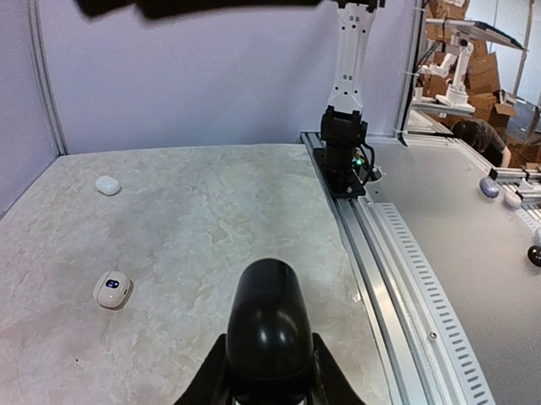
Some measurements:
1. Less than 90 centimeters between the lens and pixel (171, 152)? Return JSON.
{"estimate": true}
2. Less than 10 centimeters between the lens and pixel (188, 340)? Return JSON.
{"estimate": false}
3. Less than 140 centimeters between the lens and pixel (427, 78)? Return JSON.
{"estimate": true}
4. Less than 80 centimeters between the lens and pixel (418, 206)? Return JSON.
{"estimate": true}
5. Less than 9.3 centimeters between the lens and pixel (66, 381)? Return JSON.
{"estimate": false}
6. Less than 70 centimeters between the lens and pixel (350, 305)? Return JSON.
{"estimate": true}
